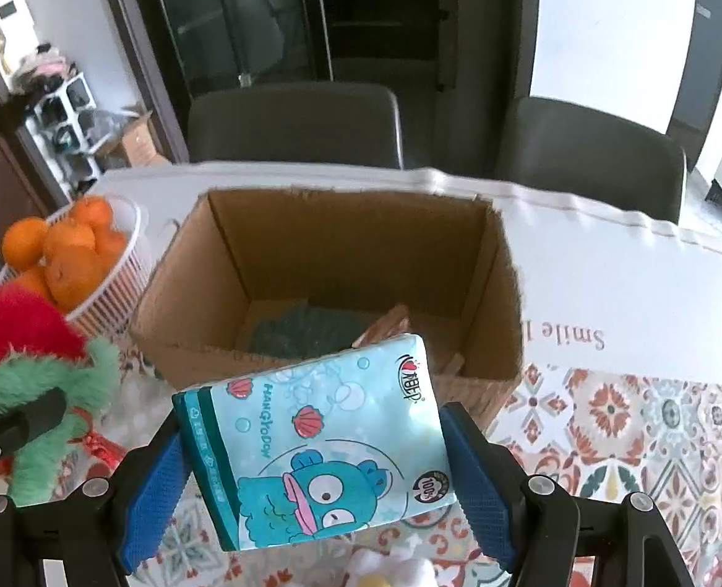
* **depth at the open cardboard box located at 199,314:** 11.7 in.
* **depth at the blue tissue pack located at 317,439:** 3.7 in.
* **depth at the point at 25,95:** 41.1 in.
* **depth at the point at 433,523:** 10.5 in.
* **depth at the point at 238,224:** 12.4 in.
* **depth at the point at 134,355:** 14.7 in.
